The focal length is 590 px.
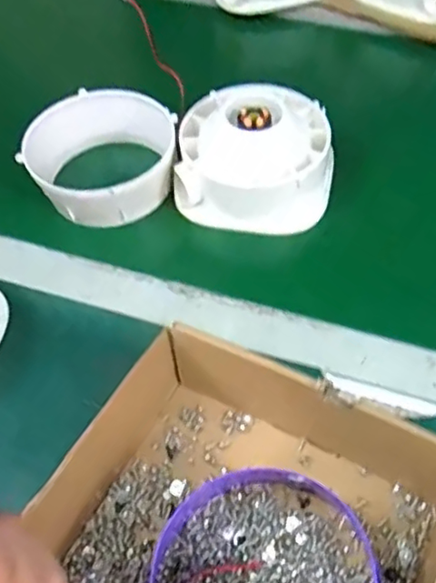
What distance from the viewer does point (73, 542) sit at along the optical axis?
1.157 ft

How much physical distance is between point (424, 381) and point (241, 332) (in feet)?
0.450

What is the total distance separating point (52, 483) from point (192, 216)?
27.9cm

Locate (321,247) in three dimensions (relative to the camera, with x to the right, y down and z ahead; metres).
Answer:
(0.135, -0.056, 0.771)

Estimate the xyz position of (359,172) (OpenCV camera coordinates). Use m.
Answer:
(0.178, -0.149, 0.745)

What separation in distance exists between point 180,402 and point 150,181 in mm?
194

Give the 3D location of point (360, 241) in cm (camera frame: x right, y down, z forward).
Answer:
(18.2, -6.3, 75.2)

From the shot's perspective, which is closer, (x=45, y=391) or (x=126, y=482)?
(x=126, y=482)

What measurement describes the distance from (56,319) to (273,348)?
6.59 inches

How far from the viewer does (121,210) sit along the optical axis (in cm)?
50.4

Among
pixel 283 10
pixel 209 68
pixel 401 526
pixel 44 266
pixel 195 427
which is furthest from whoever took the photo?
pixel 209 68

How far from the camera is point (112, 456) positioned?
1.181 ft

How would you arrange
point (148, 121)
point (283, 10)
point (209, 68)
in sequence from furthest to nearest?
point (209, 68) > point (283, 10) > point (148, 121)

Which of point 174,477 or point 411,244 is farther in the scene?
point 411,244

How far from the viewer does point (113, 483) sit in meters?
0.373

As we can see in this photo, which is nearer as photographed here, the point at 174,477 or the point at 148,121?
the point at 174,477

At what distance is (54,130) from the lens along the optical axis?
549 mm

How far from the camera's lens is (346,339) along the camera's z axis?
43.2 cm

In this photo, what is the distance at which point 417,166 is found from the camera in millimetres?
707

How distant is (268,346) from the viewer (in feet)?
1.423

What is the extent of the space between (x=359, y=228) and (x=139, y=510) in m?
0.499

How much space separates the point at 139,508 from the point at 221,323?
149 mm

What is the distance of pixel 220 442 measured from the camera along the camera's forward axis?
386 millimetres
